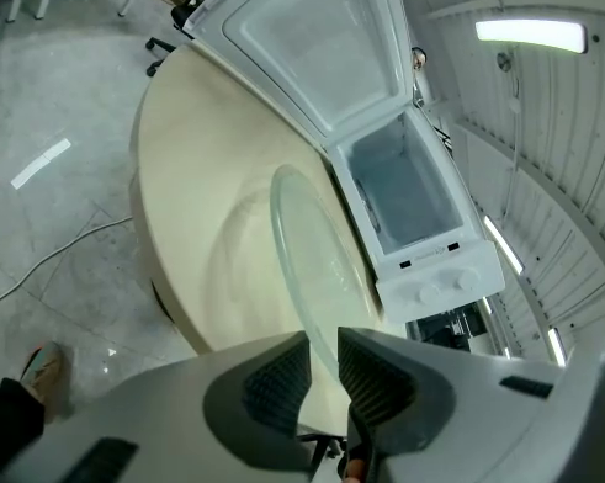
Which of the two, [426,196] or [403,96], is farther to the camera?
[426,196]

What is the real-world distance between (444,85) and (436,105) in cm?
37.4

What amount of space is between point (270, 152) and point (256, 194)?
9.0cm

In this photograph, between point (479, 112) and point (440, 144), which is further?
point (479, 112)

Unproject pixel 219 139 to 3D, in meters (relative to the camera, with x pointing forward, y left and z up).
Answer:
(0.162, 0.082, 0.098)

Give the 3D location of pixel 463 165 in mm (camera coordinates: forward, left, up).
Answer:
(3003, -3488, 1674)

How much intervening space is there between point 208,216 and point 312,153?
32.6 centimetres

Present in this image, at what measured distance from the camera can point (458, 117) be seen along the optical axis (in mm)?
2319

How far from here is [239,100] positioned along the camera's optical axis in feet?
0.688

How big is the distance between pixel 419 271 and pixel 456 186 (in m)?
0.186

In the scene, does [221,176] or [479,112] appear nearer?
[221,176]

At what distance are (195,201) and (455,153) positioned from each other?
460.5 cm

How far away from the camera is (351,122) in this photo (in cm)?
34.5

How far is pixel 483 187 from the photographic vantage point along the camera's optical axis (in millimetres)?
2704

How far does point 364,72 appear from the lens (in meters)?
0.236

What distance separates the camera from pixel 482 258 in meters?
0.242

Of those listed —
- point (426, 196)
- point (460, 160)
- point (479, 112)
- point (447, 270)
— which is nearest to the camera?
point (447, 270)

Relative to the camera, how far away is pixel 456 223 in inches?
11.82

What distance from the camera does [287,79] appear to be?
0.230 meters

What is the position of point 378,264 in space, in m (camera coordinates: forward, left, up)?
(0.369, -0.160, -0.049)

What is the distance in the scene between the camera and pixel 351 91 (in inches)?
10.85

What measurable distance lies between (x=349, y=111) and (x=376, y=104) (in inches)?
2.31

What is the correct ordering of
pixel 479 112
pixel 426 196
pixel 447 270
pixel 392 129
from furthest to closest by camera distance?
pixel 479 112 > pixel 426 196 > pixel 392 129 > pixel 447 270
